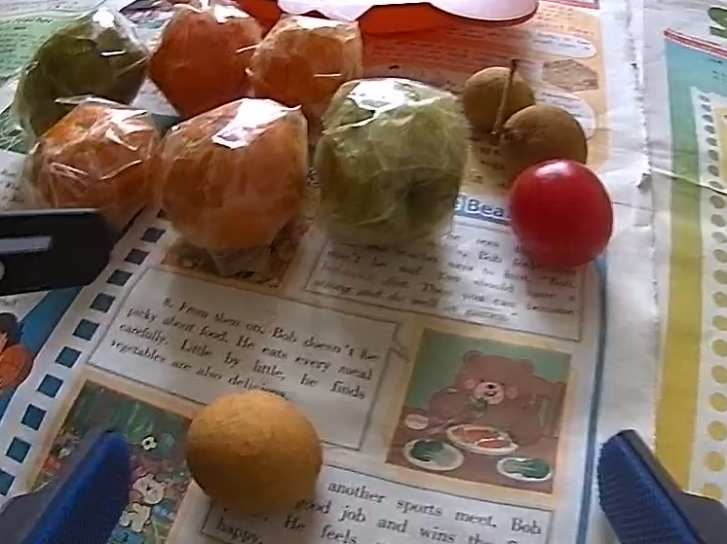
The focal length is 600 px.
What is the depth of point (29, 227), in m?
0.12
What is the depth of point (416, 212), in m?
0.14
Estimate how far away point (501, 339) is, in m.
0.14
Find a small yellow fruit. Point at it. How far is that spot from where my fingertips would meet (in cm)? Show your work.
Where the fingertips would meet: at (368, 440), depth ≈ 12.9 cm
Small yellow fruit: at (252, 451), depth ≈ 10.8 cm
Forward = object depth - fingertip depth = 10.8 - 12.9 = -2.1 cm
Right of the fingertips ≈ -2.2 cm
Down from the fingertips ≈ -0.3 cm
Distance = sqrt(forward^2 + right^2 + down^2) = sqrt((-2.1)^2 + (-2.2)^2 + (-0.3)^2) = 3.1 cm
